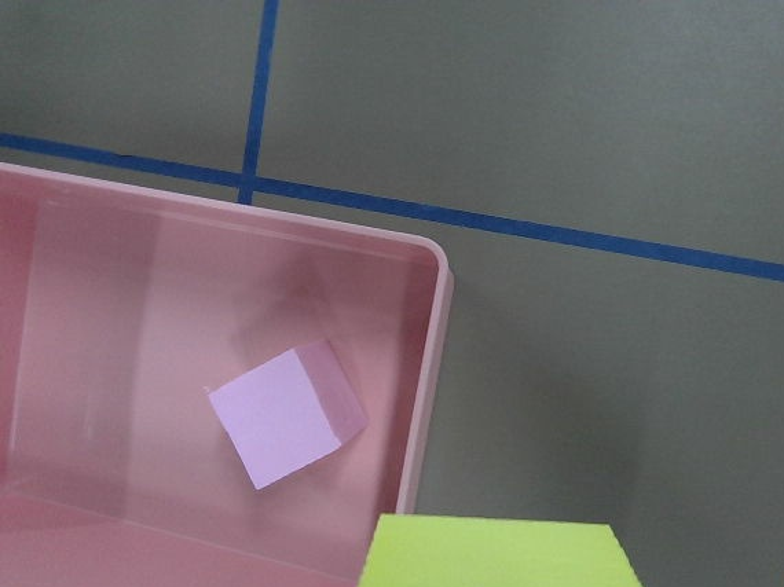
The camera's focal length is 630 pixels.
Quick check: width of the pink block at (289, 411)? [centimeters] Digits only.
8.0
